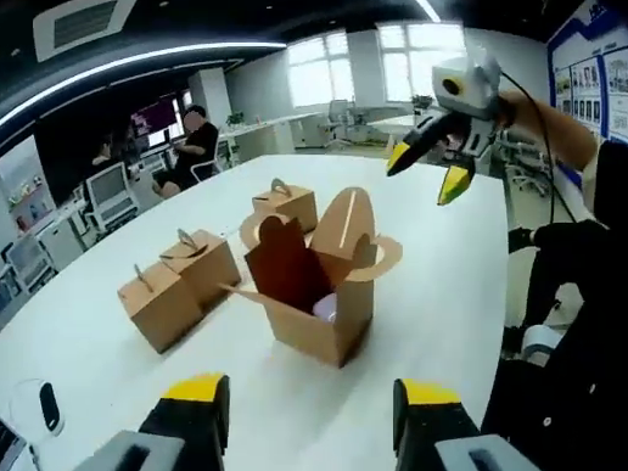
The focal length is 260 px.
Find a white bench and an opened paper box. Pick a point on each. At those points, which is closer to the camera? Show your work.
White bench: at (383, 461), depth ≈ 18.0 cm
Opened paper box: at (317, 285), depth ≈ 34.8 cm
Depths: 18.0 < 34.8
Closer to the camera: white bench
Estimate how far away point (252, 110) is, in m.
5.284
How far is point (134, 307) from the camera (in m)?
0.290
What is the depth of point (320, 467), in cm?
18.6
